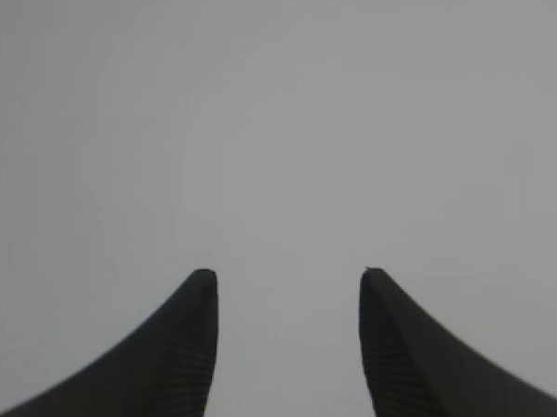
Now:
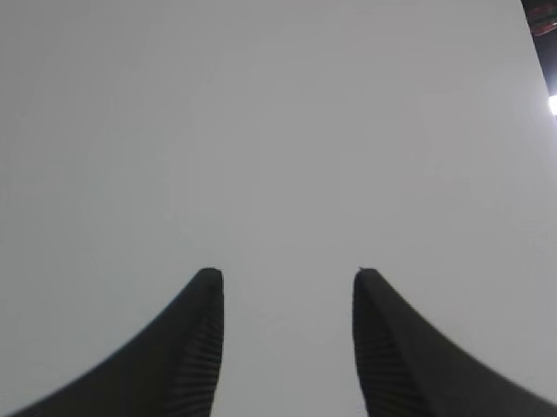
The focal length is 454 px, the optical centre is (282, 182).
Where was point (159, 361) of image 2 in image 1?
on the gripper
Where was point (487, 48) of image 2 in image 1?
out of view
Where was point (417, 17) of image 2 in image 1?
out of view
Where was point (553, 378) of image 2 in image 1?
out of view
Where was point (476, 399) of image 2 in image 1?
on the gripper
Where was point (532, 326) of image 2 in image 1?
out of view
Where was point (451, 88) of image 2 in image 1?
out of view
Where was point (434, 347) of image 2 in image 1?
on the gripper
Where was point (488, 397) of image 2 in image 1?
on the gripper
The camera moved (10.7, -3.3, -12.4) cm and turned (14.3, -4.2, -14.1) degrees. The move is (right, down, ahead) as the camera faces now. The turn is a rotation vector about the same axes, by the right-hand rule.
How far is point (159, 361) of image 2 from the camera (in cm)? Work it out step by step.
Match in image 1: it moves with the camera, so can't triangulate
Depth by eye ≈ 7.6 cm
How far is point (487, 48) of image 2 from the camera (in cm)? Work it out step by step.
Match in image 1: out of view, so can't triangulate
Depth by eye ≈ 79.4 cm
